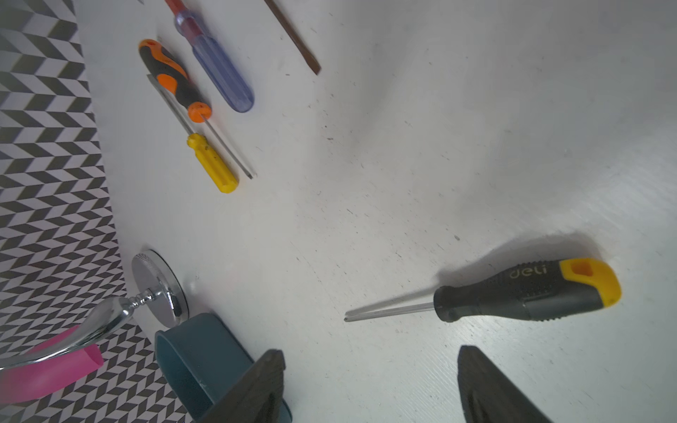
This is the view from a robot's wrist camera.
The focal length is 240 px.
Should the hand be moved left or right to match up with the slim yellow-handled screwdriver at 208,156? left
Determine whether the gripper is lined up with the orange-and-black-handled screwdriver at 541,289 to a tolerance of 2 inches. No.
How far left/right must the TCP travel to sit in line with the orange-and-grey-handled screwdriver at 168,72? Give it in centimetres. left by 17.5
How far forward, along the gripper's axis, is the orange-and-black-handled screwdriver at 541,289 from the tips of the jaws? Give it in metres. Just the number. 0.029
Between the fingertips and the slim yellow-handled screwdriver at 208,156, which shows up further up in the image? The slim yellow-handled screwdriver at 208,156.
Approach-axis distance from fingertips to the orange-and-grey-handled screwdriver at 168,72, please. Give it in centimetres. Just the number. 18.2
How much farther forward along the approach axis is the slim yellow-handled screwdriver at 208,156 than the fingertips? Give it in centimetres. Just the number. 17.3
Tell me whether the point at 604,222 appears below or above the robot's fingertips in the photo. Above.
